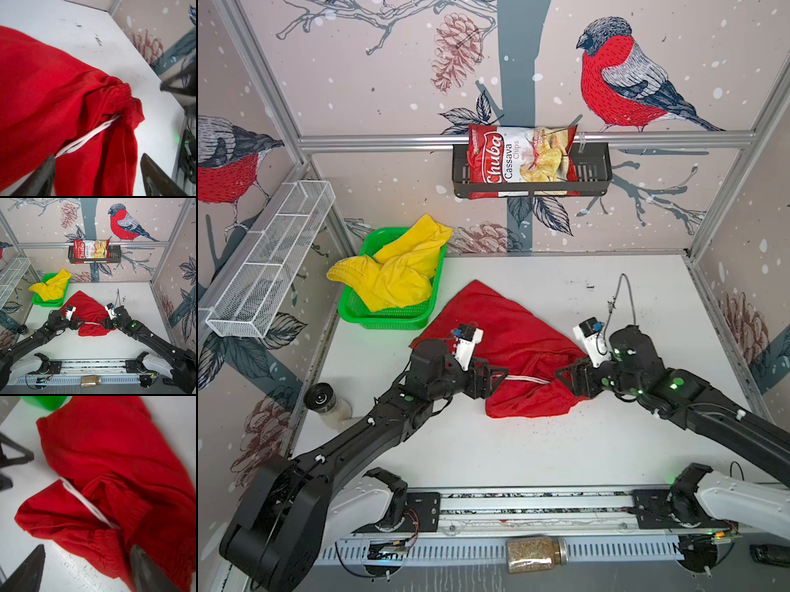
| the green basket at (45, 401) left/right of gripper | left |
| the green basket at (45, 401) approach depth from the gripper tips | 0.392 metres |
